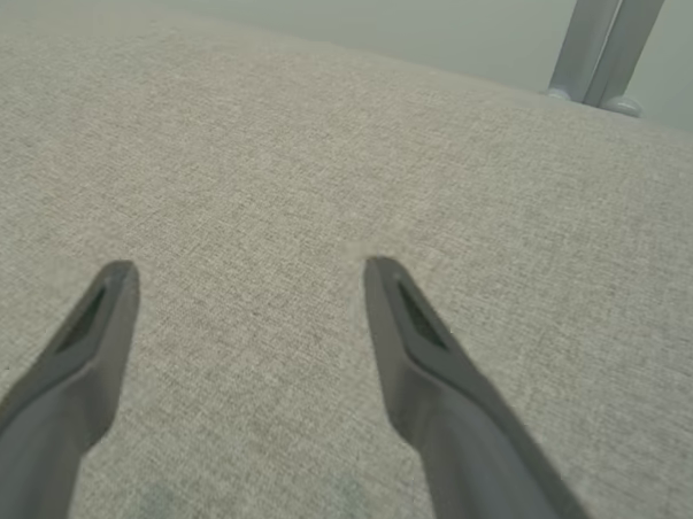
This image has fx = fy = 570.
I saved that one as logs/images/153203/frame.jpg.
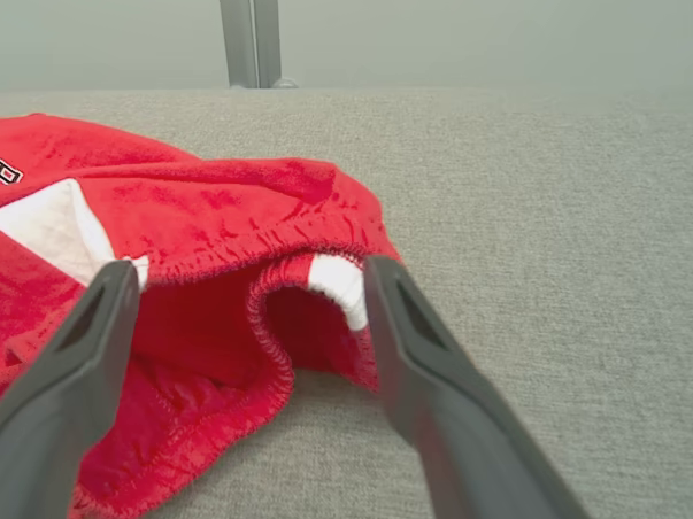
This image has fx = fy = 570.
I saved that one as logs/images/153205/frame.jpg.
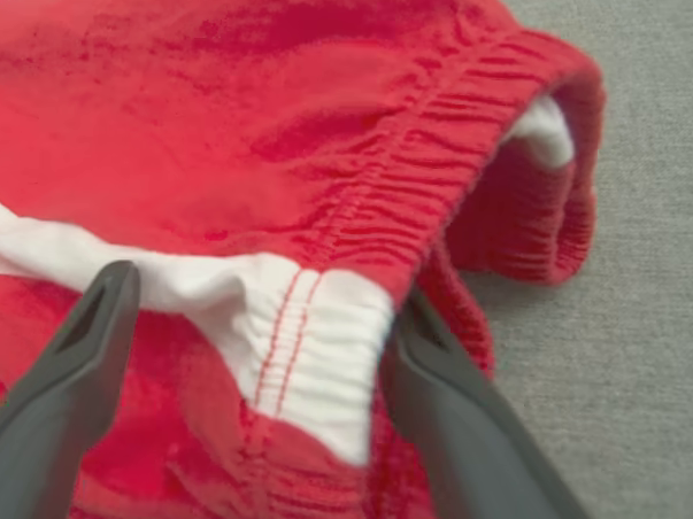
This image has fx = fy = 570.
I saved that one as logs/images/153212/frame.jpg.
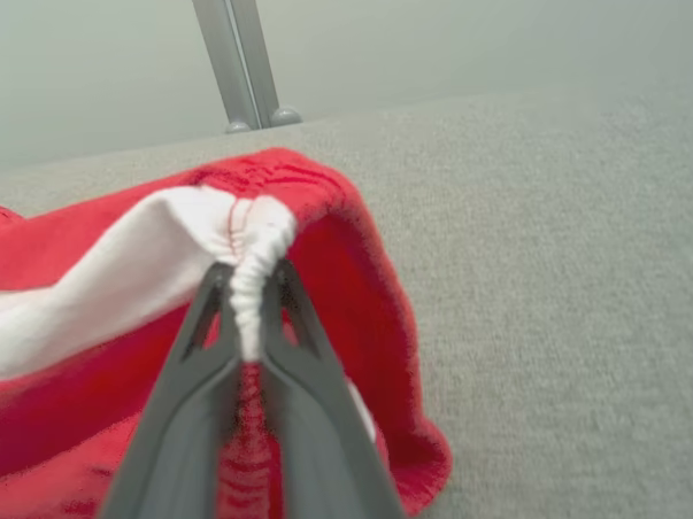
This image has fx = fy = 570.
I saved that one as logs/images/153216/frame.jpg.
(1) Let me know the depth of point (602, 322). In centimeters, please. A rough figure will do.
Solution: 23
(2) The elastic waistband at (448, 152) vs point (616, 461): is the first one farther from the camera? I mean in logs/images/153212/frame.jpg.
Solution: no
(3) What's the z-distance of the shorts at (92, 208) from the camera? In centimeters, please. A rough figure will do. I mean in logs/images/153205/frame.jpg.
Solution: 19
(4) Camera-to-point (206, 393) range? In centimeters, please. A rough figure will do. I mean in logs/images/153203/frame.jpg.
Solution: 16
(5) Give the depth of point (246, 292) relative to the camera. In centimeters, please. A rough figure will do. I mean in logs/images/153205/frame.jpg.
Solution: 17
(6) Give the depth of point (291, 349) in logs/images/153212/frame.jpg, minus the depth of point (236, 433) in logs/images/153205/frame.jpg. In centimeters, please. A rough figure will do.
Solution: -10
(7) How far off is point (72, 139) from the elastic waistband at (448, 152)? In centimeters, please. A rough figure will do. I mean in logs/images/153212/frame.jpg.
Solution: 12
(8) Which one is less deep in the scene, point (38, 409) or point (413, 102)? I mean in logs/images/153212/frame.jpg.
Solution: point (38, 409)
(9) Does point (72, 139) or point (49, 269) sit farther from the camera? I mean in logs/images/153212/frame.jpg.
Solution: point (72, 139)
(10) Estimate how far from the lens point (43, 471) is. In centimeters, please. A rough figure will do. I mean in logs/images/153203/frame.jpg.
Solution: 6
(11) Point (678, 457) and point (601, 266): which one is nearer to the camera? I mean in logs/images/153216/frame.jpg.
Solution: point (678, 457)
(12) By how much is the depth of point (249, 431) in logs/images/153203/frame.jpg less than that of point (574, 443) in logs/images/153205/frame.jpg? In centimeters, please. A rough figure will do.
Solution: 5
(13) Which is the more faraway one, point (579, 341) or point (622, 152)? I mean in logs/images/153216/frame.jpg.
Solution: point (622, 152)
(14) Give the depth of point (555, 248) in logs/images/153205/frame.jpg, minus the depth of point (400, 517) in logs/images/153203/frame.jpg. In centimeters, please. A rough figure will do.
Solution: 13
